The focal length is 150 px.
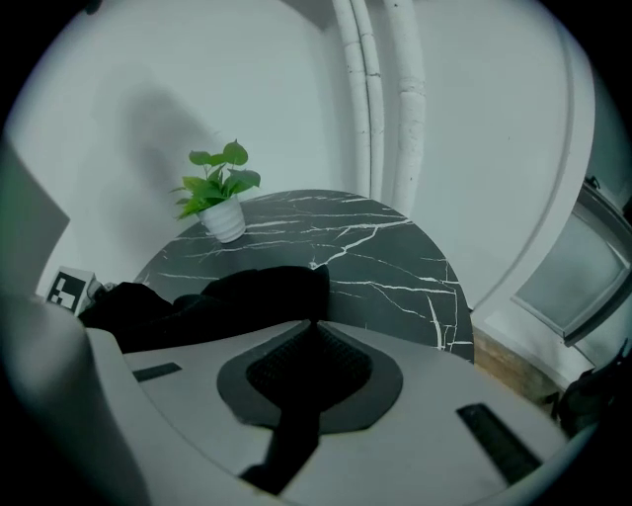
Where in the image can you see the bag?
(228, 297)

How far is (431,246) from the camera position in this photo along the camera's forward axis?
225mm

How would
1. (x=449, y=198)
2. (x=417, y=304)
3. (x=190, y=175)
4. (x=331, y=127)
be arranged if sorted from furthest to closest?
(x=331, y=127), (x=449, y=198), (x=190, y=175), (x=417, y=304)

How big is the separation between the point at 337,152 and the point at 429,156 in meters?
0.548

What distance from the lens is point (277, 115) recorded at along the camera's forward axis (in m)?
0.502

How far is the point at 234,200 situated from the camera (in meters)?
0.295

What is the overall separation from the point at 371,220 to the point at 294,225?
0.173 metres

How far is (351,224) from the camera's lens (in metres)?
0.307

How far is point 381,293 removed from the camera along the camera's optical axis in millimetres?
180

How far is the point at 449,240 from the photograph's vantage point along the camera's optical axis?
572 mm

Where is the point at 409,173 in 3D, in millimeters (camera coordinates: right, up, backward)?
(310, 257, -421)

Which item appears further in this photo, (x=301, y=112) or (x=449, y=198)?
(x=301, y=112)

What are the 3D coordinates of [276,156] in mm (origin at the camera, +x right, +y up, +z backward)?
(-179, 420, -595)

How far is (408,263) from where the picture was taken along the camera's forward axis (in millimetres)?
208

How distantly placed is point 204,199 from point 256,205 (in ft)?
0.806

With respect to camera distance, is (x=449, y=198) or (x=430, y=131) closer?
(x=430, y=131)

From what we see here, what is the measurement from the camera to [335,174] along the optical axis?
854 millimetres

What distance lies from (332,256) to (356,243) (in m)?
0.053
